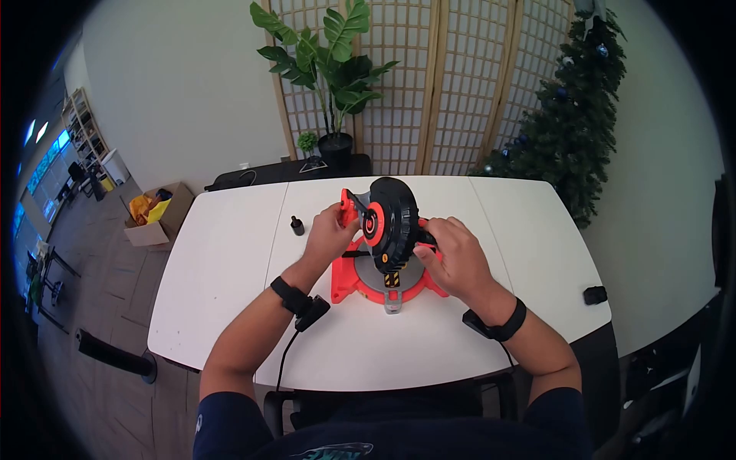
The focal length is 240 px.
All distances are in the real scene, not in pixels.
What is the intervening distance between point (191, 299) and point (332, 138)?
0.972 meters

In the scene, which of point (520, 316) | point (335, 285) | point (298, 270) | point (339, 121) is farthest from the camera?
point (339, 121)

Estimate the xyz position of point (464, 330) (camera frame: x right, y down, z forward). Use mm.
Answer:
(199, 211, 453)

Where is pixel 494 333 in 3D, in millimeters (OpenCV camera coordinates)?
(184, 151, 299)

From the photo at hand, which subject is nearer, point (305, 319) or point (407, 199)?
point (407, 199)

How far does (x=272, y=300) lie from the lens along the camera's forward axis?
12.44 inches

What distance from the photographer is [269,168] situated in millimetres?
1237

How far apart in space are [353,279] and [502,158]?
108.9cm

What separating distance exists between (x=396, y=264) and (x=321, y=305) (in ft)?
0.528

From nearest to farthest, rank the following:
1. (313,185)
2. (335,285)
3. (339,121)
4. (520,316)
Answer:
(520,316) → (335,285) → (313,185) → (339,121)

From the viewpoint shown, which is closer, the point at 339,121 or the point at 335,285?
the point at 335,285

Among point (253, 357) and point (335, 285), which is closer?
point (253, 357)

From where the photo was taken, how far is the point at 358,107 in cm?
104.2

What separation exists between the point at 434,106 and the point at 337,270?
102.7 cm

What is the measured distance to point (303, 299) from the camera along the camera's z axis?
34.9 cm

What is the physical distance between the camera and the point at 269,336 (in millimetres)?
304

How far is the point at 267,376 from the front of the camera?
385 mm

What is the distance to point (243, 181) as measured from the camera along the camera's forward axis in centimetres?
115.2

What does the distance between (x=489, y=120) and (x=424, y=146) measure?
436 millimetres

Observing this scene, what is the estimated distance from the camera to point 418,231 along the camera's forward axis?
0.296 m

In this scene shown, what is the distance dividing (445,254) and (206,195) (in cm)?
84.1

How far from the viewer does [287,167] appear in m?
1.235

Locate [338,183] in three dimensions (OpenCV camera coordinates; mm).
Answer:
(-109, -159, 730)
